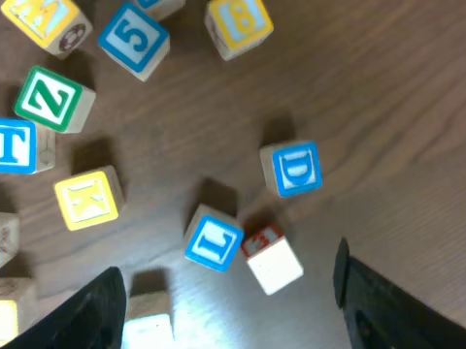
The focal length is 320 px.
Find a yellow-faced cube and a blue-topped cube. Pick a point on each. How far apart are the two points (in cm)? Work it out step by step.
Yellow-faced cube: at (88, 193), depth ≈ 18.9 cm
Blue-topped cube: at (291, 164), depth ≈ 20.4 cm
Difference in the image plane ≈ 12.6 cm
Depth difference = 20.4 − 18.9 = 1.5 cm
Distance = √(difference in the image plane² + depth difference²) = √(12.6² + 1.5²) = 12.7 cm
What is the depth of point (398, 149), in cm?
25.4
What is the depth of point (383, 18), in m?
0.238
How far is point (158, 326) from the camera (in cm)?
20.7
